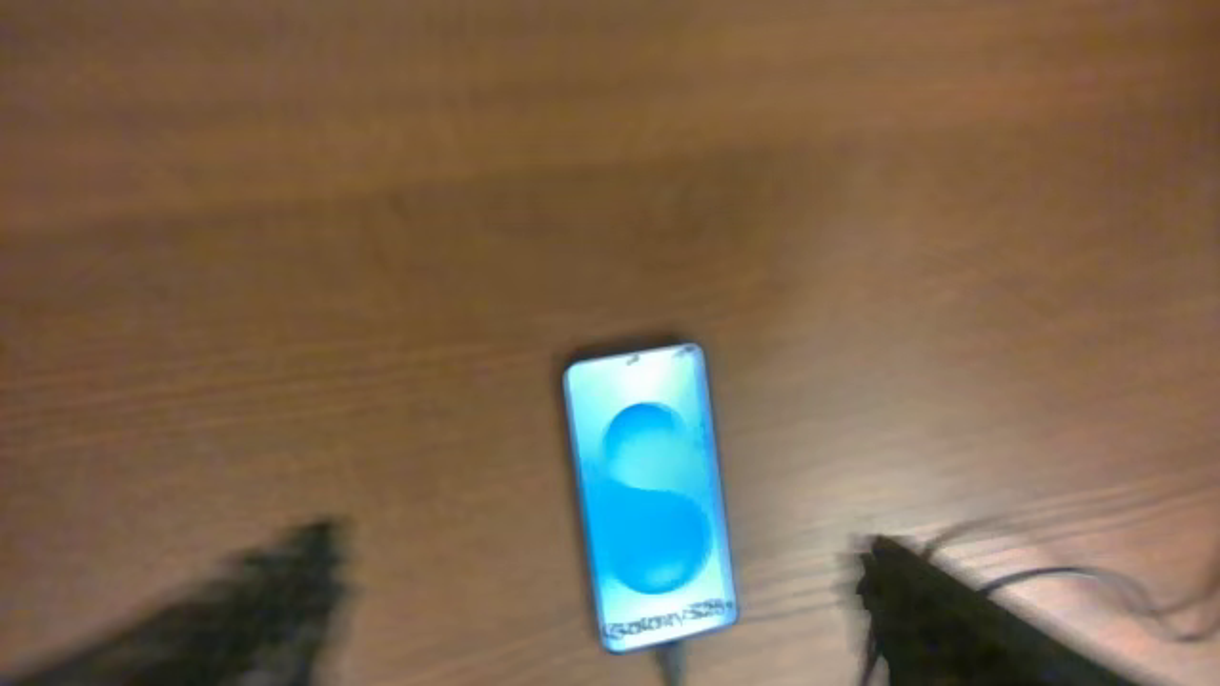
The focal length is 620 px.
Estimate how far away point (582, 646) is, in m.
0.33
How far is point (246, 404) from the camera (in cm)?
29.0
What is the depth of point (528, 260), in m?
0.32
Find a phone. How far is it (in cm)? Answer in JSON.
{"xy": [637, 397], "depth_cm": 32.0}
